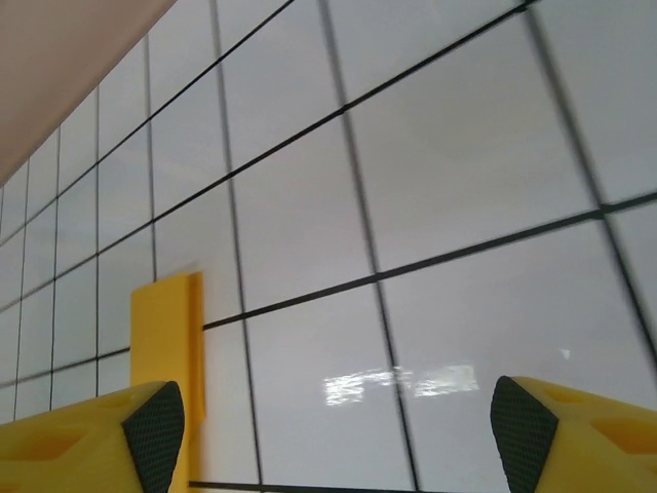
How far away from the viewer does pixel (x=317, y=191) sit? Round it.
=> 9 inches from the camera.
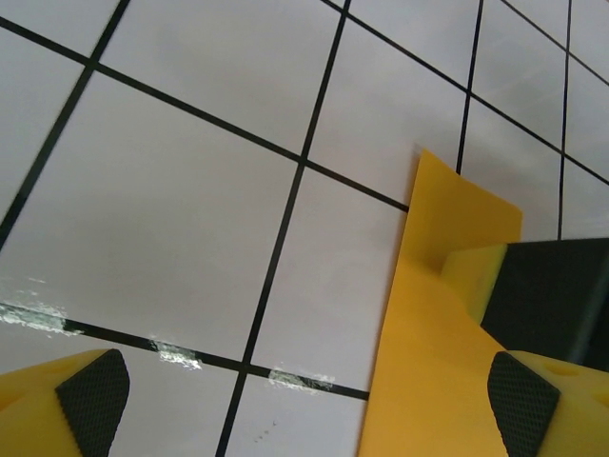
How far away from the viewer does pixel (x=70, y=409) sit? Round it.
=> 3 inches from the camera.
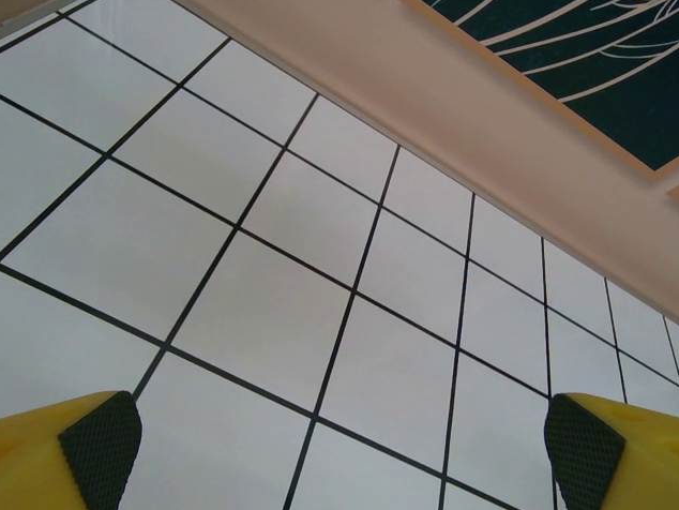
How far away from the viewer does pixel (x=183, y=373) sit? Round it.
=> 9 inches from the camera.
